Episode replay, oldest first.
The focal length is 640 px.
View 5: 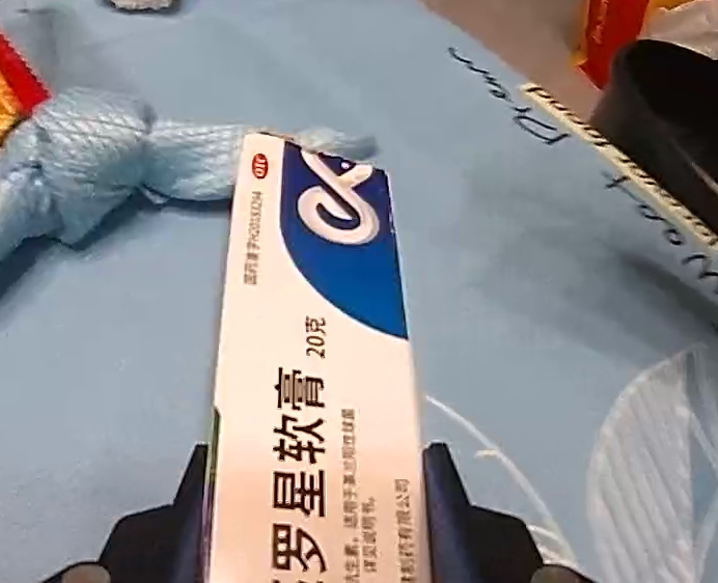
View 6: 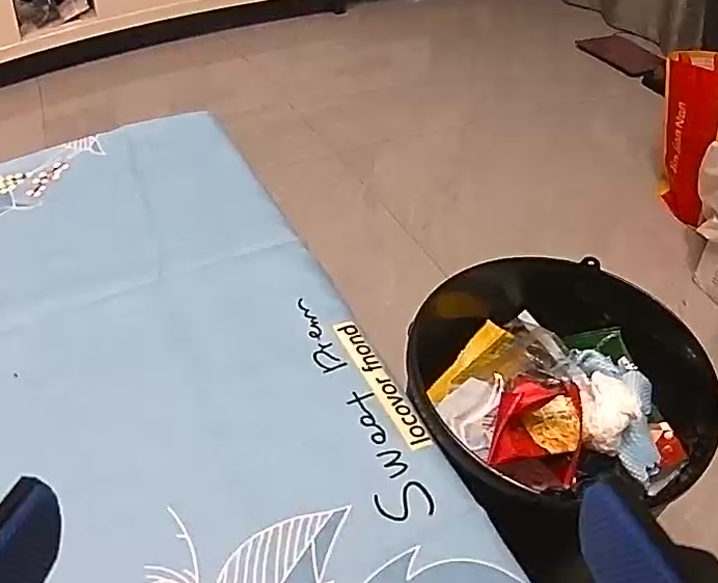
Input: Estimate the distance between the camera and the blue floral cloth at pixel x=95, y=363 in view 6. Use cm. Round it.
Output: 40 centimeters, roughly.
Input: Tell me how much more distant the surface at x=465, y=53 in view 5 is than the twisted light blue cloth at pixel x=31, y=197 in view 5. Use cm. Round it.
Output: About 13 centimeters further away.
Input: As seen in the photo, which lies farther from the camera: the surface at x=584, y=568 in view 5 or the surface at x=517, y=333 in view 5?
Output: The surface at x=517, y=333 in view 5 is further away.
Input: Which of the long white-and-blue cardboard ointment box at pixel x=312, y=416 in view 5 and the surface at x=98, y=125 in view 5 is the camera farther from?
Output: The surface at x=98, y=125 in view 5, by depth.
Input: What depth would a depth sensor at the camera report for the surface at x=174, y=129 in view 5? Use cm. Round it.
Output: 16 centimeters, roughly.
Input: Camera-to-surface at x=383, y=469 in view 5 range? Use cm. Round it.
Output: It's 11 centimeters away.
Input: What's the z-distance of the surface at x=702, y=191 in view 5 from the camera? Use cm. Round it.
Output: It's about 23 centimeters away.
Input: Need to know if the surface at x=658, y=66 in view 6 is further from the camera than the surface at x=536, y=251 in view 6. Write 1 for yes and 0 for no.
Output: 1
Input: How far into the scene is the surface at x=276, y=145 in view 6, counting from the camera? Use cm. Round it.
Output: About 141 centimeters.
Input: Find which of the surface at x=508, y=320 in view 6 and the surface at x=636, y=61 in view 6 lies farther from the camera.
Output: The surface at x=636, y=61 in view 6 is the farther one.
